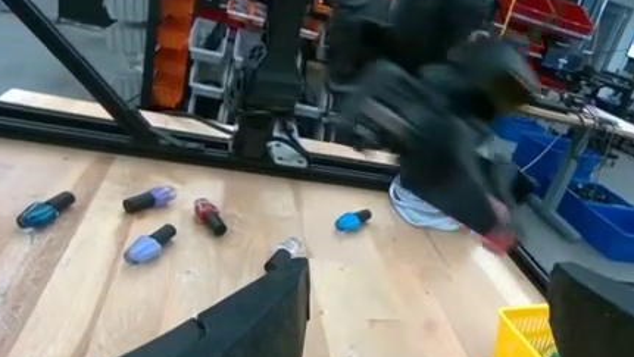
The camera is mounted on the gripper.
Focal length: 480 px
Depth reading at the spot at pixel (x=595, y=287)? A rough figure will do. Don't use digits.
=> eight centimetres
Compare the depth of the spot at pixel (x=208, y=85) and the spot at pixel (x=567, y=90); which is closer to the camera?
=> the spot at pixel (x=208, y=85)
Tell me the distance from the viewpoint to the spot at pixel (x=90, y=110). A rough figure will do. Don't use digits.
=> seventy-seven centimetres
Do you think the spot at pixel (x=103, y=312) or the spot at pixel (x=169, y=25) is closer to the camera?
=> the spot at pixel (x=103, y=312)
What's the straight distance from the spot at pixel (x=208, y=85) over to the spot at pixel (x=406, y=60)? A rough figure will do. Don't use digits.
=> two hundred twelve centimetres
